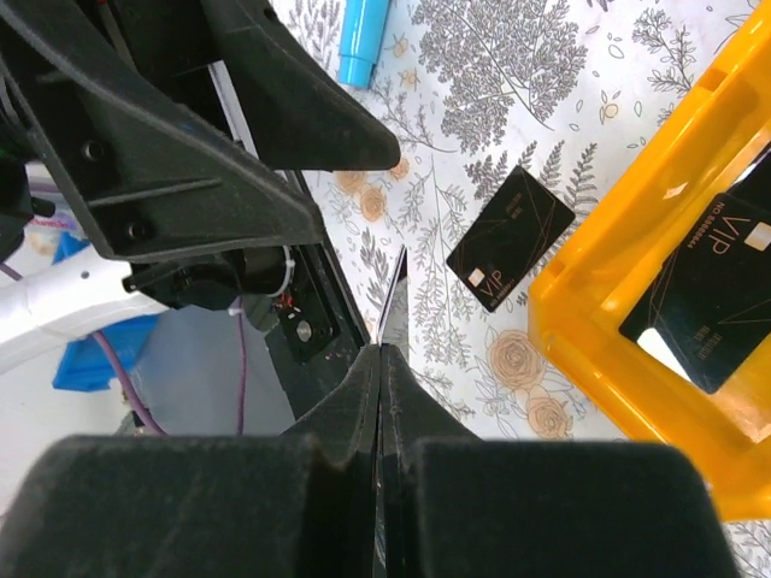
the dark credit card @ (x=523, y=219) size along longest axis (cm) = 8
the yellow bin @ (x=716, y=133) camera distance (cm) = 19
